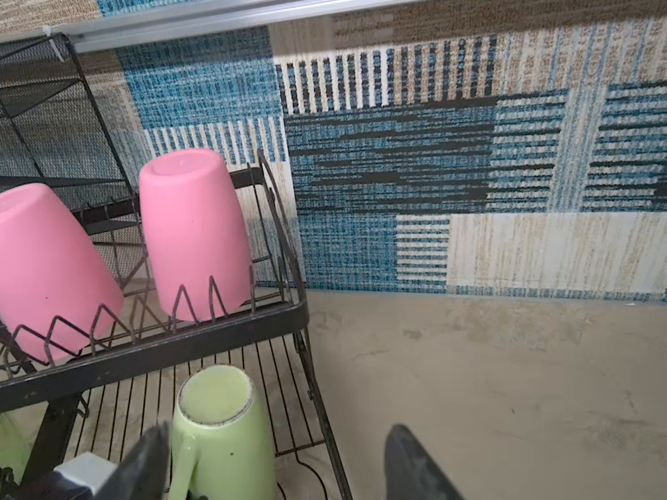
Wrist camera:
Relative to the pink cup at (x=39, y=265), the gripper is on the right.
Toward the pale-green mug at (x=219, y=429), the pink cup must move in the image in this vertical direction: down.
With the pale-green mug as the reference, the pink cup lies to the left in the picture.
